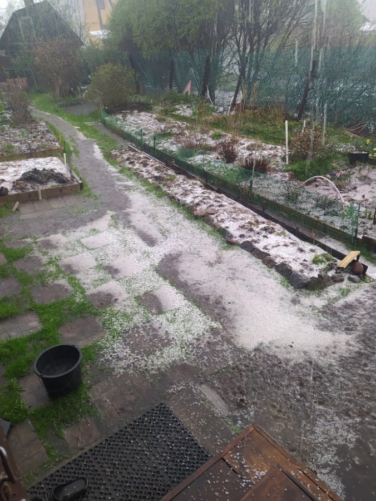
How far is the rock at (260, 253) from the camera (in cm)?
591.0
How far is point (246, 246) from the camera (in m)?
6.137
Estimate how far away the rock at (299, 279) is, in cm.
518.8
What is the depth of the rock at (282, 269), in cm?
546.9
